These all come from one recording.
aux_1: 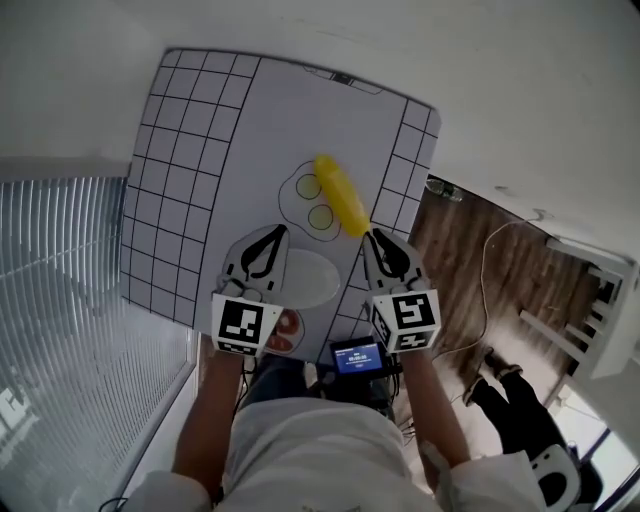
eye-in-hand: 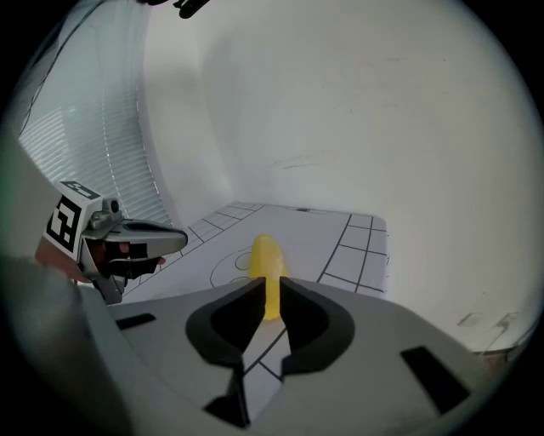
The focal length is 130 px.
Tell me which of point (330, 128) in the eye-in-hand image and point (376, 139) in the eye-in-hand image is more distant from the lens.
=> point (330, 128) in the eye-in-hand image
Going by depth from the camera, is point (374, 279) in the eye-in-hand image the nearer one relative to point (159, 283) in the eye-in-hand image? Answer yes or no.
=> yes
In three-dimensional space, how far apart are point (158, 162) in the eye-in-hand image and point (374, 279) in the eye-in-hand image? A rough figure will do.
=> 0.67 metres
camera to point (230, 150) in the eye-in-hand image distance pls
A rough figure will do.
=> 0.47 metres
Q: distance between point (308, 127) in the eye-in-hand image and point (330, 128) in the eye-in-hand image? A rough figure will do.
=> 0.05 metres
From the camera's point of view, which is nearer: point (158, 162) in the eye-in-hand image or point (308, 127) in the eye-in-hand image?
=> point (308, 127) in the eye-in-hand image
